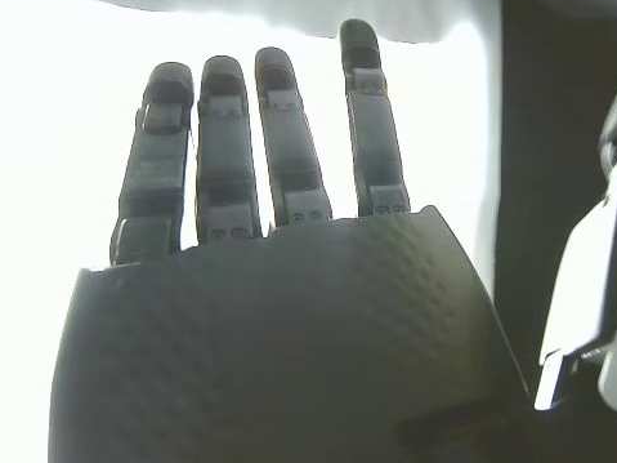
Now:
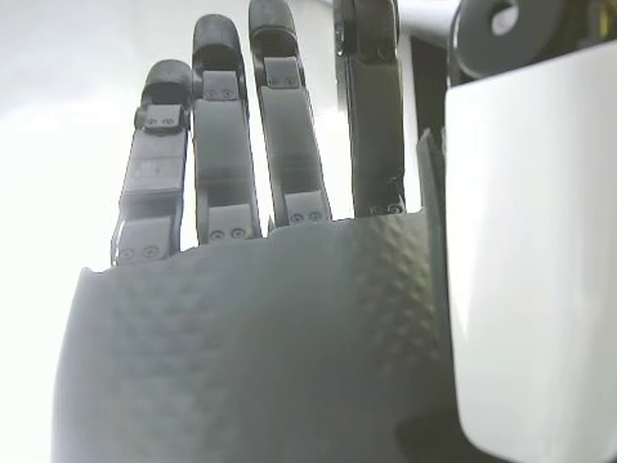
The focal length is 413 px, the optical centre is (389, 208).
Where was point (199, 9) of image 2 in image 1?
out of view
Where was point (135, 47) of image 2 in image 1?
[276, 1]
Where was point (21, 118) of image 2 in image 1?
[185, 55]
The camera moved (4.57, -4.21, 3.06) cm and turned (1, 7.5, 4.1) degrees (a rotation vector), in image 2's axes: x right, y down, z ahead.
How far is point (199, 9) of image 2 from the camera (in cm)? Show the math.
In image 1: out of view, so can't triangulate
Depth ≈ 37.7 cm
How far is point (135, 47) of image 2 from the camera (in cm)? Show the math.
In image 1: (276, 1)
Lens distortion: too large to triangulate
Depth ≈ 33.6 cm
